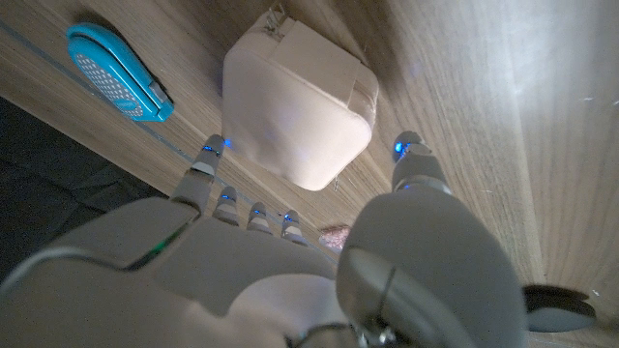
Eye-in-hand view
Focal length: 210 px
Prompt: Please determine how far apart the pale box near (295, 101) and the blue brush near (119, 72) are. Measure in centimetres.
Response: About 18.1cm.

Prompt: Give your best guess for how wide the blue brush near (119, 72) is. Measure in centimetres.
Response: About 4.9cm.

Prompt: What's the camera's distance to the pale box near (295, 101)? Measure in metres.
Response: About 0.123m.

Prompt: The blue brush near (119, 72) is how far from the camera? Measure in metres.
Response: About 0.192m.

